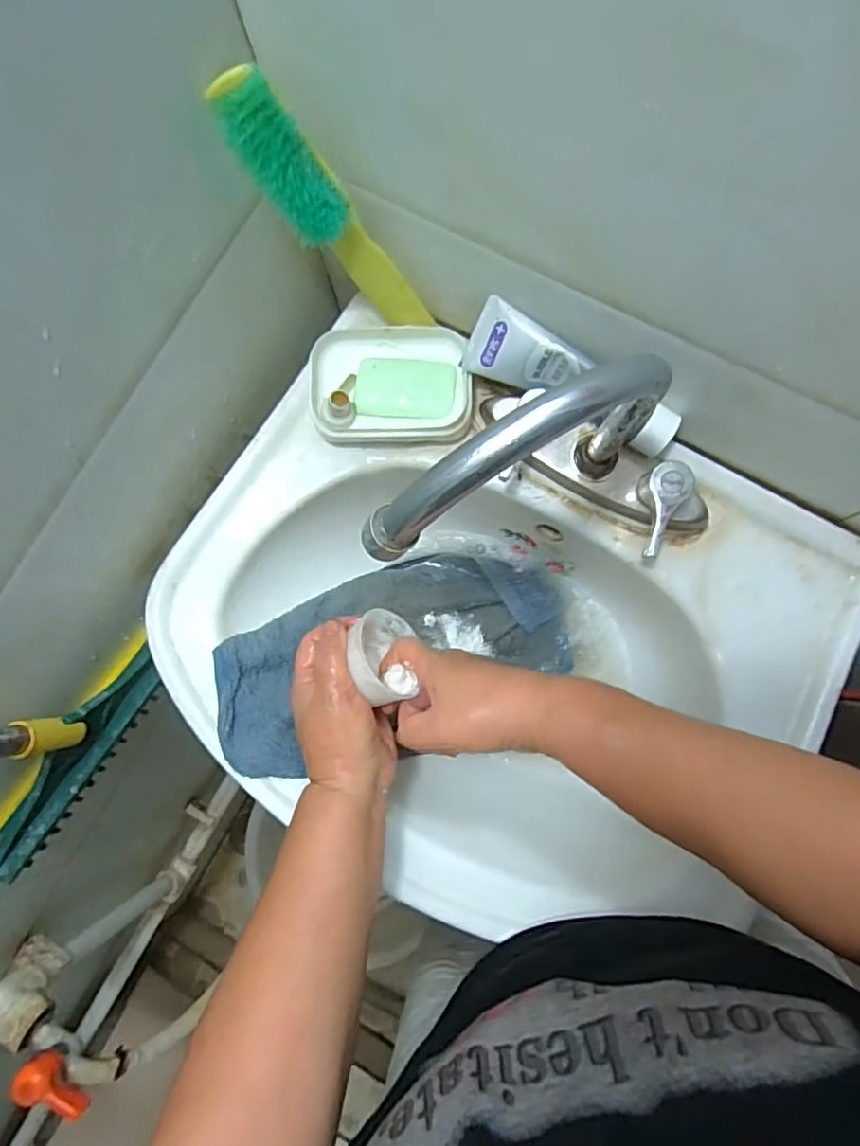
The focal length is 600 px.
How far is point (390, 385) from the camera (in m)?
0.439
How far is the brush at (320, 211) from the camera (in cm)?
37.2
